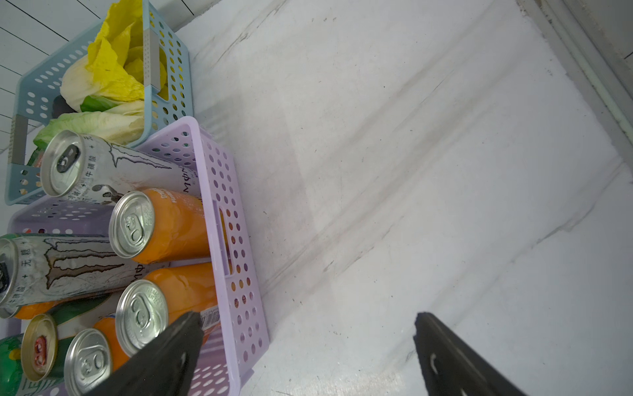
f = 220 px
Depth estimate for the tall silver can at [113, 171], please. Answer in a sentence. The tall silver can at [113, 171] appears at a camera distance of 19.4 centimetres.
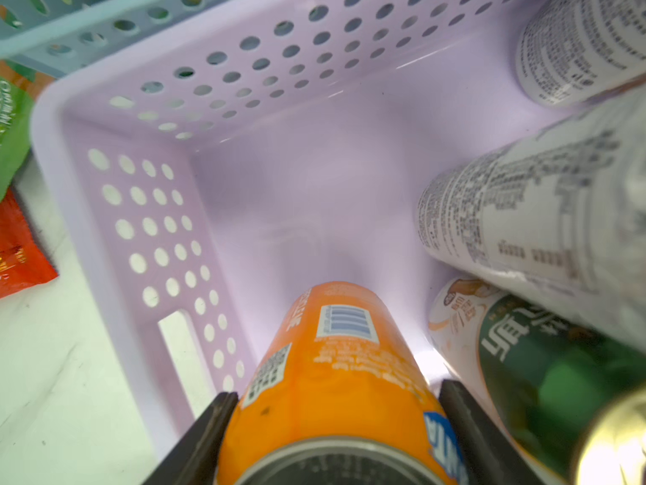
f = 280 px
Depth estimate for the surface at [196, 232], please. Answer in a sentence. The surface at [196, 232] appears at a camera distance of 17.1 centimetres.
